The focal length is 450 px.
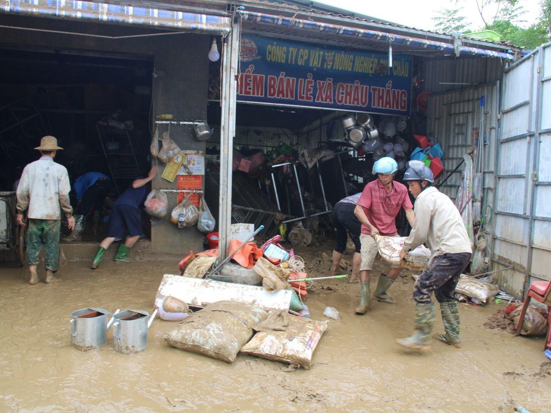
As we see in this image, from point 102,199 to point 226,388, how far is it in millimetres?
5889

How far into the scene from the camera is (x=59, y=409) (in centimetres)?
301

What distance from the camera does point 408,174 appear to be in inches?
174

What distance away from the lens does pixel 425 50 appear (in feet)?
23.4

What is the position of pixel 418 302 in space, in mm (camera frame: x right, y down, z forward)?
(1357, 914, 4249)

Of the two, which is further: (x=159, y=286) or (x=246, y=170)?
(x=246, y=170)

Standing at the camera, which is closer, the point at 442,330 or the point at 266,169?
the point at 442,330

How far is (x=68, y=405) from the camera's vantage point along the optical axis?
3054mm

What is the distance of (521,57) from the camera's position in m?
6.54

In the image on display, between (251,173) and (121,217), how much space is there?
3443 mm

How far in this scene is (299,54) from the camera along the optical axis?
8.08 meters

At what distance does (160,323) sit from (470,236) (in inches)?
198

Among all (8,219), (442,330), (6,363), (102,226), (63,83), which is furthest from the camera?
(63,83)

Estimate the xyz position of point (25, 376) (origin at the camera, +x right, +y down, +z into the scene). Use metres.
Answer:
(-1.89, 1.28, 3.39)

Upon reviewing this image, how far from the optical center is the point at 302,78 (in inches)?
323

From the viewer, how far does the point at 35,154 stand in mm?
9996

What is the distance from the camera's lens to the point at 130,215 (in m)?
6.83

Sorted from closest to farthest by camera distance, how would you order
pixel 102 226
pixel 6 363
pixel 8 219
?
pixel 6 363 → pixel 8 219 → pixel 102 226

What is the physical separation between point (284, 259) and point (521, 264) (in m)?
3.20

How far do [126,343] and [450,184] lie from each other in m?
6.50

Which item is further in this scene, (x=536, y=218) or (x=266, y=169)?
(x=266, y=169)

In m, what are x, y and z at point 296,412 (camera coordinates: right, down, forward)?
(0.15, 1.46, 3.18)

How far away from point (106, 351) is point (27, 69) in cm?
858
